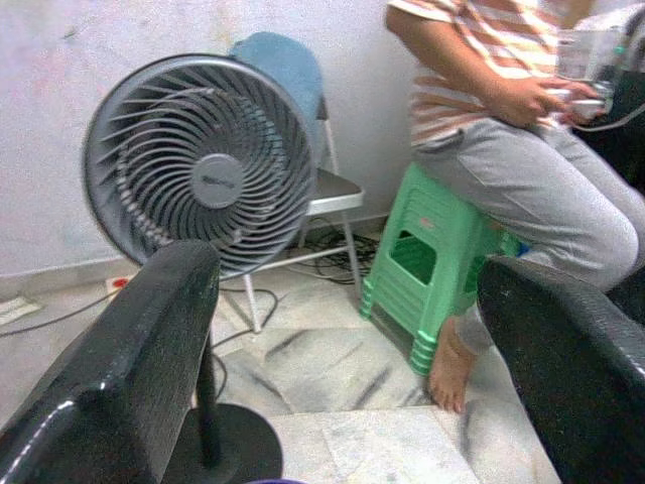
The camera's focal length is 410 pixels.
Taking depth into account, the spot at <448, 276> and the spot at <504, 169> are 300mm apart.
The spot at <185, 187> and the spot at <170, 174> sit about 21mm from each other.
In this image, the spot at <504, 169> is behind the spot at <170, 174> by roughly 366mm.
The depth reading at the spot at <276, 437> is 897mm.
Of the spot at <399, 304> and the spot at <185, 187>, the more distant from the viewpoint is the spot at <399, 304>.
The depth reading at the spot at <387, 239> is 1163mm.
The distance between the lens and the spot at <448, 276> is 997mm.
